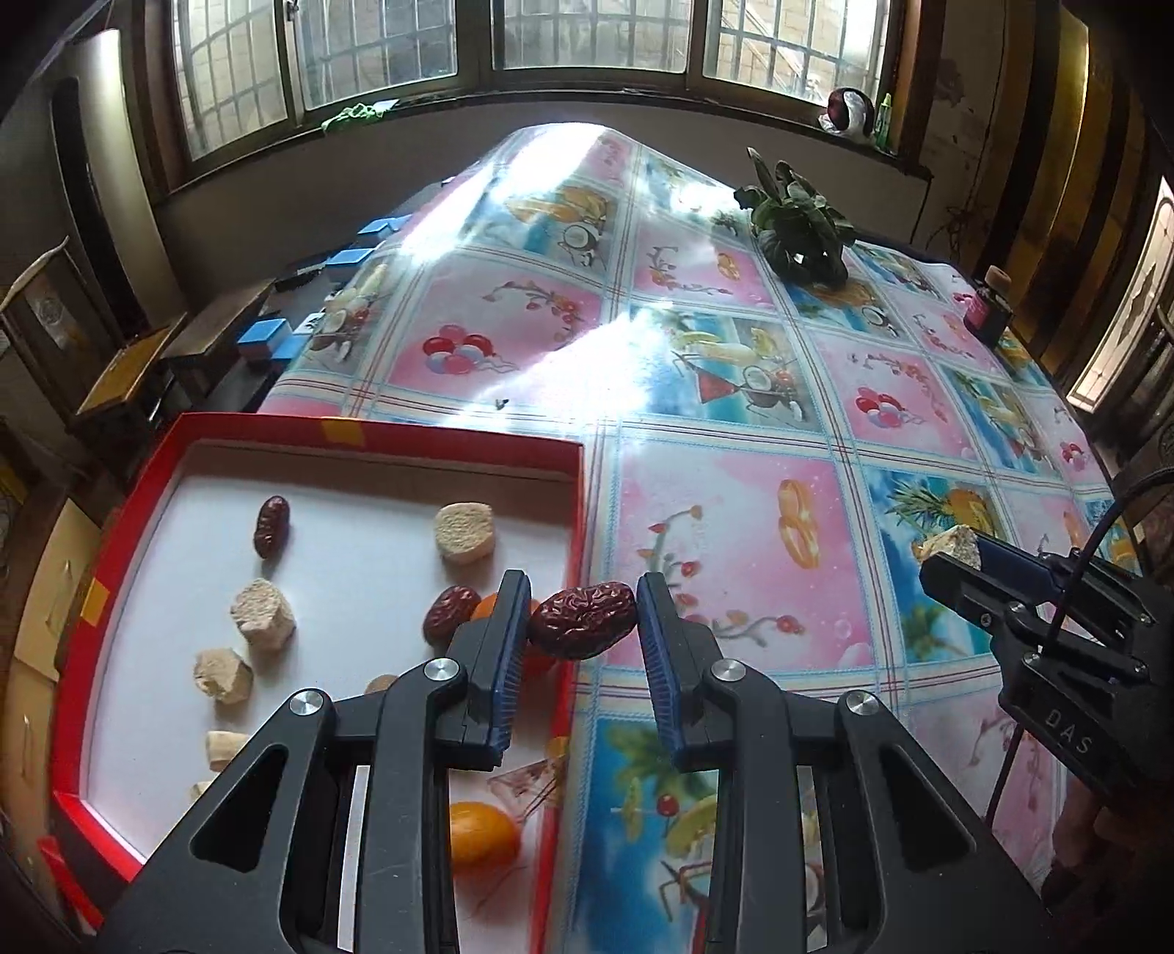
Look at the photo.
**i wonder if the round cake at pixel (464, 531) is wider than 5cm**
no

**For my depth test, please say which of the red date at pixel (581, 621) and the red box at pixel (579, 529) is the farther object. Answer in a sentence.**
Ranking the red date at pixel (581, 621) and the red box at pixel (579, 529) by depth, the farther comes out as the red box.

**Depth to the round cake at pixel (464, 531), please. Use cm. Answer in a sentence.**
The round cake at pixel (464, 531) sits 18.7cm from the camera.

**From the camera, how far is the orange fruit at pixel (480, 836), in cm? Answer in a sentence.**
The camera sees the orange fruit at pixel (480, 836) at a depth of 10.3cm.

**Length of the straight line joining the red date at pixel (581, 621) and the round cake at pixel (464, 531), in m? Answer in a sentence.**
distance from the red date at pixel (581, 621) to the round cake at pixel (464, 531) is roughly 0.089m

